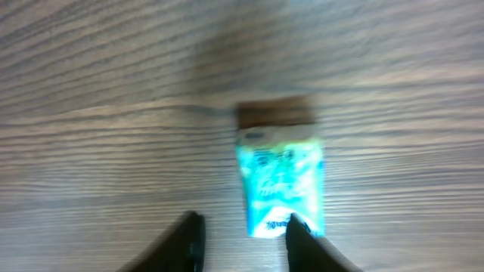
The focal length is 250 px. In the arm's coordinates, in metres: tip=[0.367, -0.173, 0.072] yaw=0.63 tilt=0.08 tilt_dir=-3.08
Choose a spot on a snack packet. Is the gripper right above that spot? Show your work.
Snack packet: at (280, 150)
Going straight down, the gripper lands at: (247, 158)
Offset right in the image ≈ 0.018 m
Offset up in the image ≈ 0.006 m
Image right, in the arm's axes = (cos(yaw), sin(yaw)) = (cos(0.63), sin(0.63)) = (0.808, 0.589)
Image up, in the arm's axes = (-sin(yaw), cos(yaw)) = (-0.589, 0.808)
Move = offset right × image right + offset up × image up = 0.018 × (0.808, 0.589) + 0.006 × (-0.589, 0.808) = (0.011, 0.015) m
Target = tip + move = (0.367, -0.173) + (0.011, 0.015) = (0.378, -0.158) m
Length of the move = √(0.011² + 0.015²) = 0.019 m
Lined up (within 0.02 m)? 0.019 < 0.02, so yes
